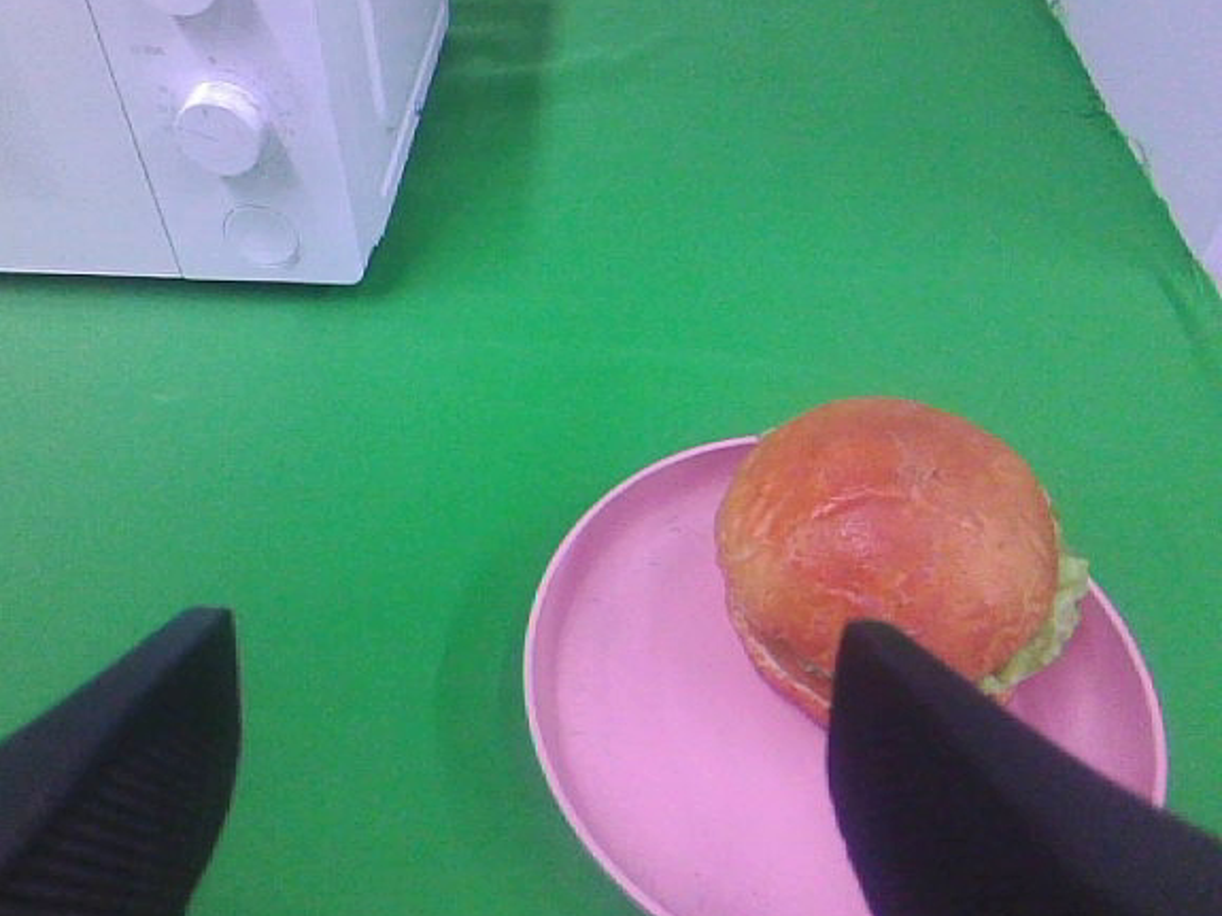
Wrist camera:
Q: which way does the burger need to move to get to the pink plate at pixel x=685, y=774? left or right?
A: left
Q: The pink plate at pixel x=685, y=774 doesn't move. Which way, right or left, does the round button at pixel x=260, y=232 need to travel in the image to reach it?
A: right
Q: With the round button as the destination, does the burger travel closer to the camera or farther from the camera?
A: farther
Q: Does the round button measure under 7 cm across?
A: yes
